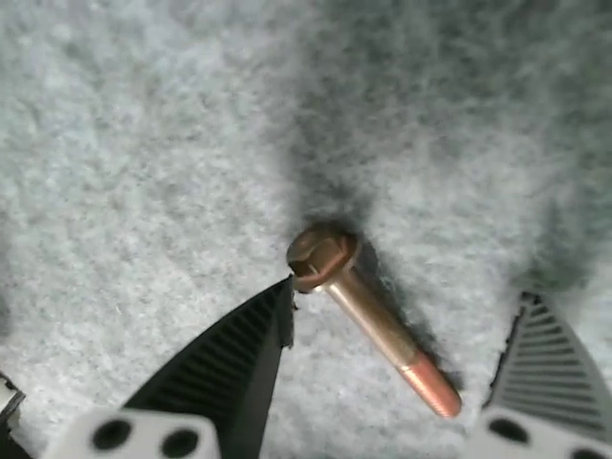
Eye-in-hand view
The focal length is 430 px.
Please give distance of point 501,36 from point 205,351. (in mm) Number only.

96

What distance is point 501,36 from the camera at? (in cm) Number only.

9.2

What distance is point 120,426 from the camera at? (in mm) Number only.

76

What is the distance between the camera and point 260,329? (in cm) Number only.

11.1

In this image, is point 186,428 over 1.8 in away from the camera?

Yes

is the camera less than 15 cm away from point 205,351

Yes

